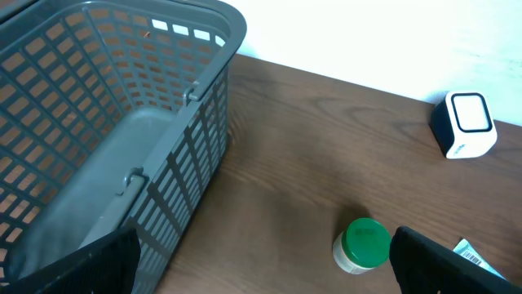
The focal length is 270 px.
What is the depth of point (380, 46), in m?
0.577
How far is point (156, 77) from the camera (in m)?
0.485
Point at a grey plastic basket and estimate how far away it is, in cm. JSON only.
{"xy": [115, 64], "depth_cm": 46.2}
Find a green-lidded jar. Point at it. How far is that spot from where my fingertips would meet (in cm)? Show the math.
Where the fingertips would meet: at (260, 241), depth ≈ 9.5 cm
Green-lidded jar: at (361, 244), depth ≈ 37.2 cm
Ahead = object depth - fingertip depth = 37.2 - 9.5 = 27.7 cm
Right of the fingertips ≈ 14.0 cm
Down from the fingertips ≈ 10.4 cm
Straight-line distance = √(ahead² + right² + down²) = √(27.7² + 14.0² + 10.4²) = 32.7 cm
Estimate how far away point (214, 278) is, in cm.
42.0
